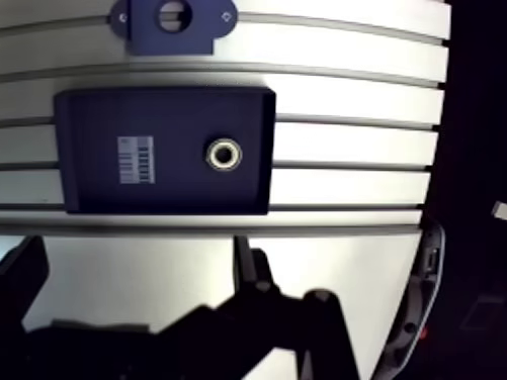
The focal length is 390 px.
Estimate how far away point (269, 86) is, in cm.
36.7
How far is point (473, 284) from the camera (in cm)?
167.2
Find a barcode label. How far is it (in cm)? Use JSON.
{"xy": [136, 146], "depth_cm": 38.3}
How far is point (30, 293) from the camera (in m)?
0.15
